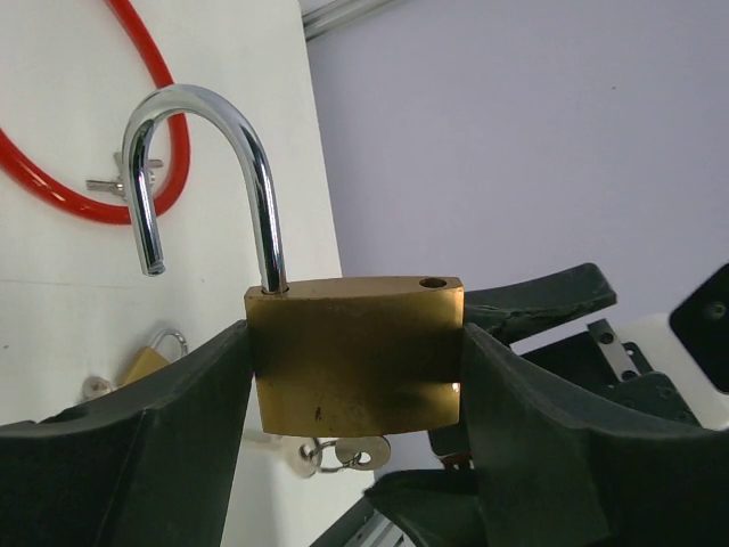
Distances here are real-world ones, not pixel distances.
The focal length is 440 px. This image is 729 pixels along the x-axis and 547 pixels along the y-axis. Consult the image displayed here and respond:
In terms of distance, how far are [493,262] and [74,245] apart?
473 millimetres

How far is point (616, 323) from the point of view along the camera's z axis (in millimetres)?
531

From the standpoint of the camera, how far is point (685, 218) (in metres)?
0.51

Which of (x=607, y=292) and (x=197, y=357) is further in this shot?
(x=607, y=292)

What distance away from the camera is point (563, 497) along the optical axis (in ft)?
0.24

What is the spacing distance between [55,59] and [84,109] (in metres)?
0.03

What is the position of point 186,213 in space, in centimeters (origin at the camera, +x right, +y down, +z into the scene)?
(-14.5, -5.3, 35.5)

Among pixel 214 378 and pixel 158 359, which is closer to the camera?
pixel 214 378

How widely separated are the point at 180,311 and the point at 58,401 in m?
0.10

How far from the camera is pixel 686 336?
0.623ft

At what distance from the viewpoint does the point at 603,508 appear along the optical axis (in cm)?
6.3

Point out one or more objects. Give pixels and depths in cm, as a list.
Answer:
- padlock [355,353]: 13.3 cm

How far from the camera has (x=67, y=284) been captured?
0.26 m

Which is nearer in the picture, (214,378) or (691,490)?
(691,490)

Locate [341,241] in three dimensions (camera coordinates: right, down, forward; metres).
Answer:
(-0.039, -0.058, 0.669)

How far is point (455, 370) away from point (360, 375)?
0.03 meters

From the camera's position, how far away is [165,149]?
13.78 inches

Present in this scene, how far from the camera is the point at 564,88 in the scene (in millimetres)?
566
